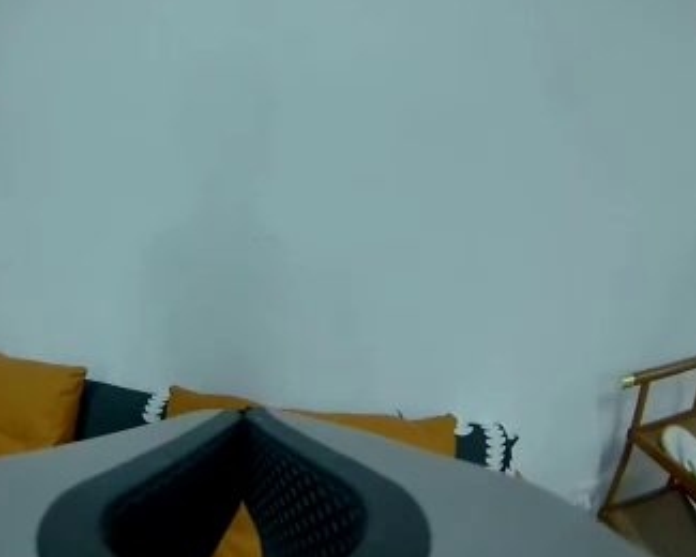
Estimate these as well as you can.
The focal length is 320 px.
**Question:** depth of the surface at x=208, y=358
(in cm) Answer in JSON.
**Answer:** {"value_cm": 62.3}

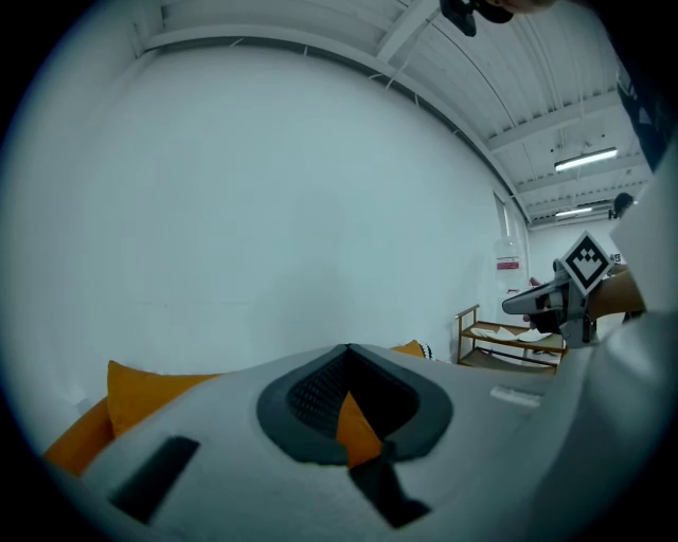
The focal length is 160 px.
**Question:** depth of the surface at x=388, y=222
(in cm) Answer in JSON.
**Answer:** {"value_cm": 78.1}

